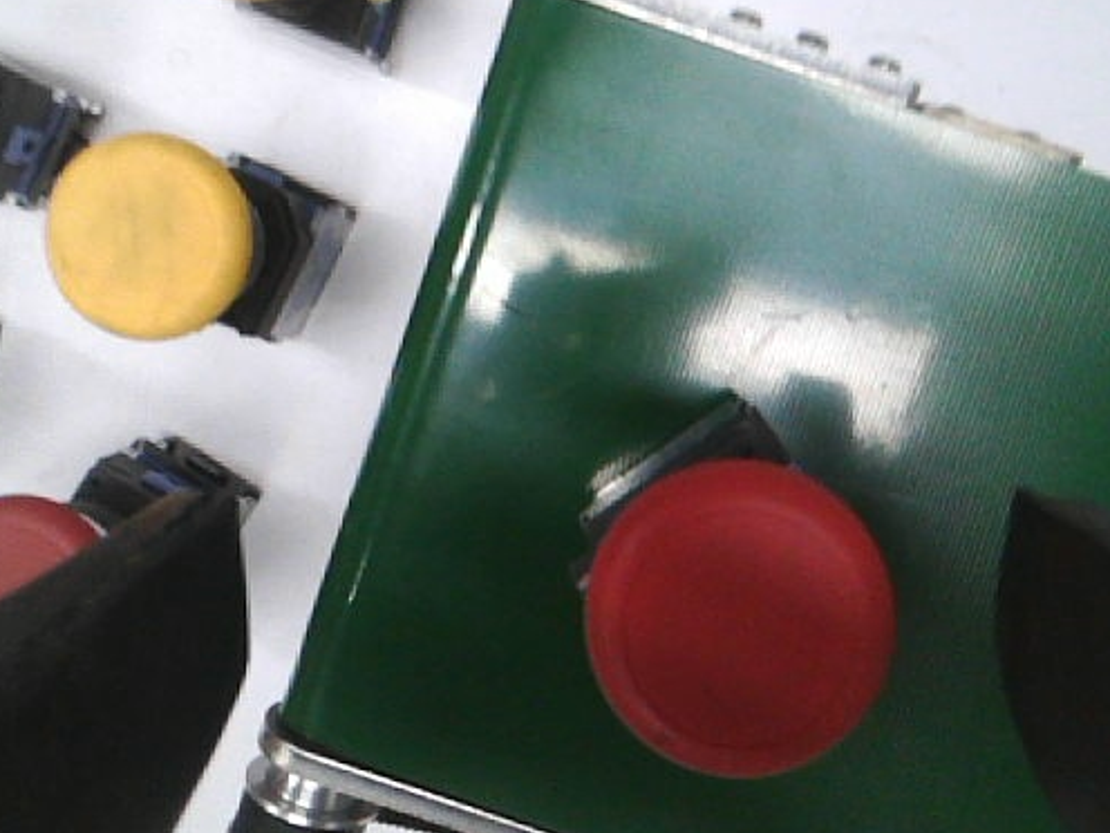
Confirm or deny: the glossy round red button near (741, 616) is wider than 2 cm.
yes
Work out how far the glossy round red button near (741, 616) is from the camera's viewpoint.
14.2 cm
